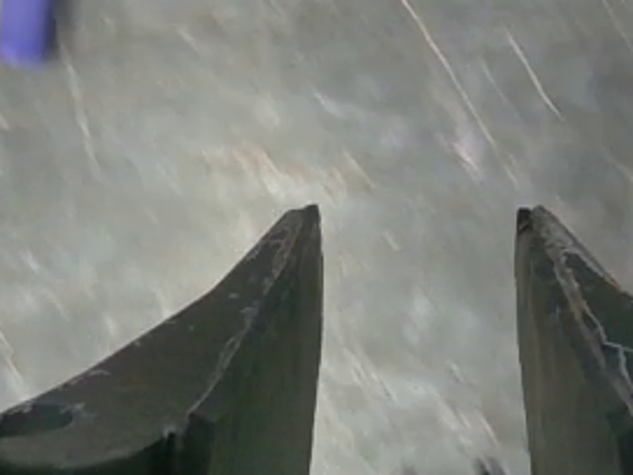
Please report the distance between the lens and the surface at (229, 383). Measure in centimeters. 8.7 centimeters
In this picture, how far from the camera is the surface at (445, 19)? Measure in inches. 8.9 inches
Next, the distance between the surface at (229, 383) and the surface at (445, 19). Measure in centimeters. 15.7 centimeters
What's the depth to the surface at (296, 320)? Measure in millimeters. 113 millimeters
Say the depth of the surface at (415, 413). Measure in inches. 9.5 inches
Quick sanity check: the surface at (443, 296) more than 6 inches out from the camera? yes
